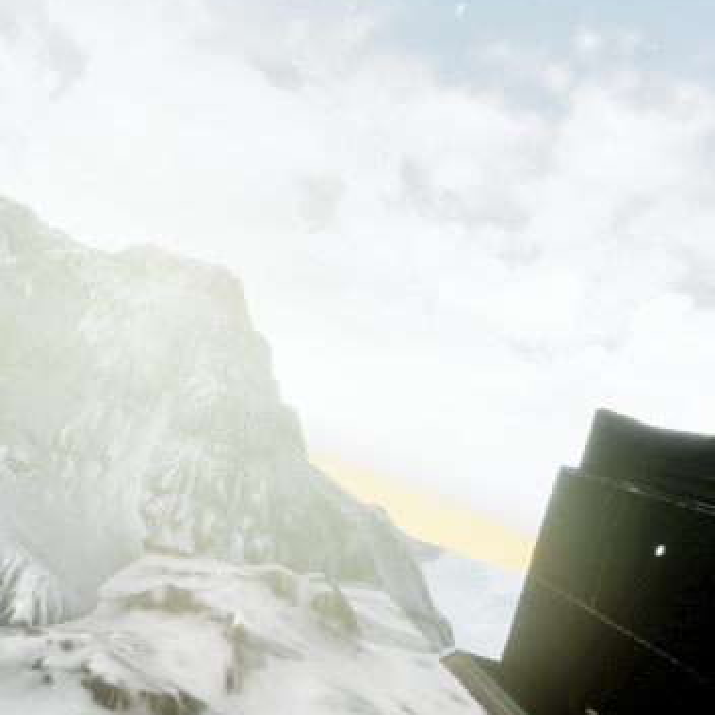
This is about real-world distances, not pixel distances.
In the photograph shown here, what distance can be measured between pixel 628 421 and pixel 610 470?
0.86 meters

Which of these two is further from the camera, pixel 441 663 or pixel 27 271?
pixel 27 271

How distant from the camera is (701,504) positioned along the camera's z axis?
7.16m

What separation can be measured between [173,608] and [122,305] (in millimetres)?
7519

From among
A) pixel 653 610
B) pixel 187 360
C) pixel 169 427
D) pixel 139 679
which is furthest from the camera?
pixel 187 360

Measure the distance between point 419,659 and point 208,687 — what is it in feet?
12.4

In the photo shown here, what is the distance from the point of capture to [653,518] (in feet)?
25.1

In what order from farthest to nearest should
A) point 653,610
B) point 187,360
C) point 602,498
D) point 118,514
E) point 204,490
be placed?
1. point 187,360
2. point 204,490
3. point 118,514
4. point 602,498
5. point 653,610

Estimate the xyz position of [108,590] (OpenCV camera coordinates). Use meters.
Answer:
(-3.11, 2.88, 7.73)

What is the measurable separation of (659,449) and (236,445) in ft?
20.2

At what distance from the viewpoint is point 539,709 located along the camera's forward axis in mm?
7845

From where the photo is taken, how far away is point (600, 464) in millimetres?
9385

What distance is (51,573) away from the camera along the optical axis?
278 inches

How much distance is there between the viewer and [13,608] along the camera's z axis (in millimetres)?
6392

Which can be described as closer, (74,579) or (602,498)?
(74,579)

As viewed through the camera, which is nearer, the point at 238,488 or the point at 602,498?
the point at 602,498

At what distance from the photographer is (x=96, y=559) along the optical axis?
828cm

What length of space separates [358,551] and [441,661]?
327cm

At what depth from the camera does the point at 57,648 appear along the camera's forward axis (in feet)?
16.6

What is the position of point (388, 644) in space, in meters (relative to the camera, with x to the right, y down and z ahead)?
(0.31, 3.67, 8.68)

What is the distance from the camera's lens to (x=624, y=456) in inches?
367

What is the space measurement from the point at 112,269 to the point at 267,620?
926 cm

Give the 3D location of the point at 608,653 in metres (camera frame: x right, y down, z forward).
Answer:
(2.53, 3.10, 7.58)
